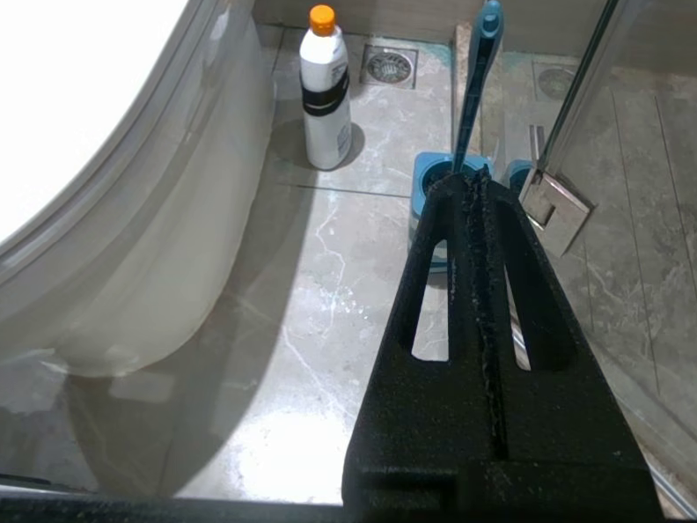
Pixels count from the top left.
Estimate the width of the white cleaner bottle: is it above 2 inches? Yes.
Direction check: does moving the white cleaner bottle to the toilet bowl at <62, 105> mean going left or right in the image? Left.
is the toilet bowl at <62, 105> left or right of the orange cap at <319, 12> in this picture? Left.
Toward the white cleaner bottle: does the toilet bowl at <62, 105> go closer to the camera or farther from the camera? Farther.
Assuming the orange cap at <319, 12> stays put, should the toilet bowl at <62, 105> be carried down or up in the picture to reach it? Up.
